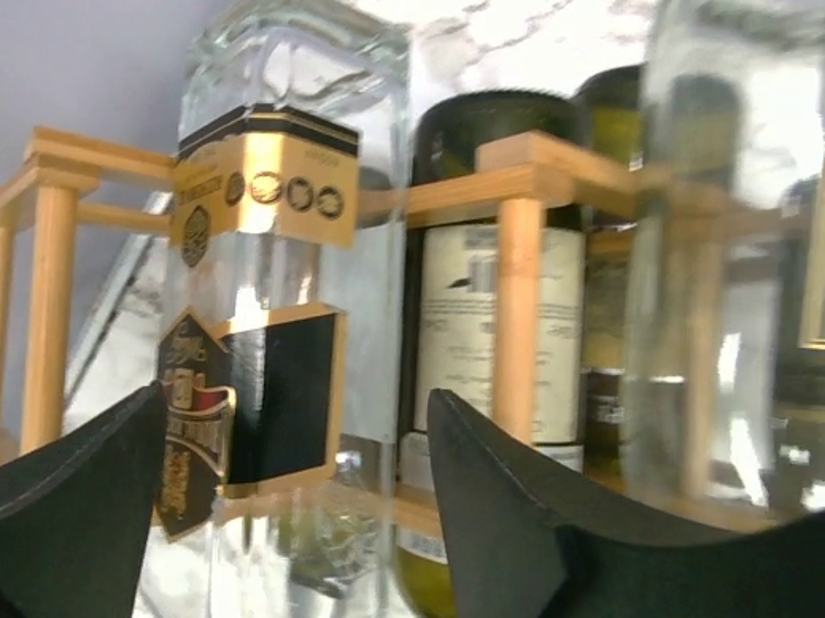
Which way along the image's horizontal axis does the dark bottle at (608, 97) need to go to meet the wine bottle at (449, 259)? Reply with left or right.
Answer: left
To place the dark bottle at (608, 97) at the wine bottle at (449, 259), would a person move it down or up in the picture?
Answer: down
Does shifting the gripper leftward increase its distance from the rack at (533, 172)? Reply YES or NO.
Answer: YES
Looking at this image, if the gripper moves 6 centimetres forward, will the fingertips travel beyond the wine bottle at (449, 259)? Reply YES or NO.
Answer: NO
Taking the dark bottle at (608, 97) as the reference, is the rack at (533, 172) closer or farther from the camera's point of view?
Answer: closer
